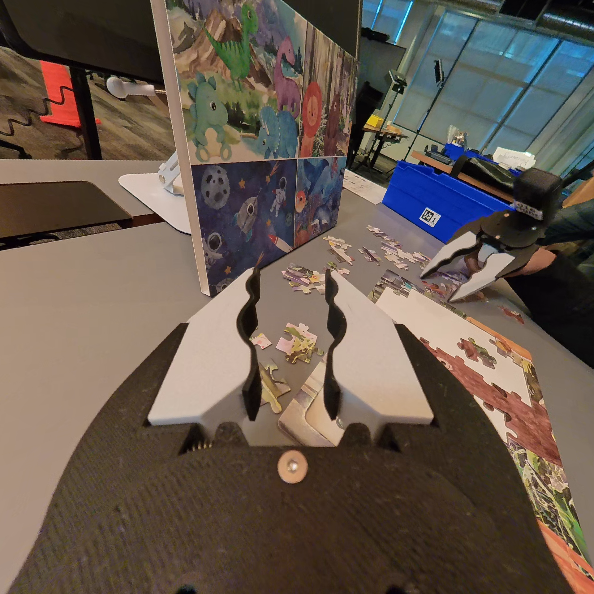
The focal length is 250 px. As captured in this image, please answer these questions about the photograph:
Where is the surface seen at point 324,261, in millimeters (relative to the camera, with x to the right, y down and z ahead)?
(39, -50, 350)

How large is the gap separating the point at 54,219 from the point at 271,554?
13.22 inches

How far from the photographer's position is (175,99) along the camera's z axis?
0.15 m

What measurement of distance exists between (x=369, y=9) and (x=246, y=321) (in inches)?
300.90

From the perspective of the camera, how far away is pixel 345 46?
0.37 metres

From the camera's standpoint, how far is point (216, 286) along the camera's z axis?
234mm

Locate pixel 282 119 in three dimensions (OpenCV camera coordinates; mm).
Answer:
(-14, -172, 242)

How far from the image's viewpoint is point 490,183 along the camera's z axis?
4.648 feet

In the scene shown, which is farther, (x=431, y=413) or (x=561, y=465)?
(x=561, y=465)

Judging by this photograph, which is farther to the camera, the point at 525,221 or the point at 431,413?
the point at 525,221

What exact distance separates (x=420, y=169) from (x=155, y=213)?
2.215ft

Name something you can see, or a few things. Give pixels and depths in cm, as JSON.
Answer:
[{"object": "puzzle board", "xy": [418, 321], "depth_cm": 31.1}, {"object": "blue bin", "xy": [434, 199], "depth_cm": 56.5}, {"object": "picture box", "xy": [257, 128], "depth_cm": 21.7}]

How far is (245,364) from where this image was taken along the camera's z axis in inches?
3.04

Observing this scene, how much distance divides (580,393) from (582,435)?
8.2 cm

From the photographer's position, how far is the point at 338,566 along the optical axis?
39 millimetres

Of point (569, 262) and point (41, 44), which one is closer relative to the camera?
point (41, 44)

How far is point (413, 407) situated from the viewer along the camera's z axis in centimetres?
6.5

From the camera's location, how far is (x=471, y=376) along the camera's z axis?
0.27 meters
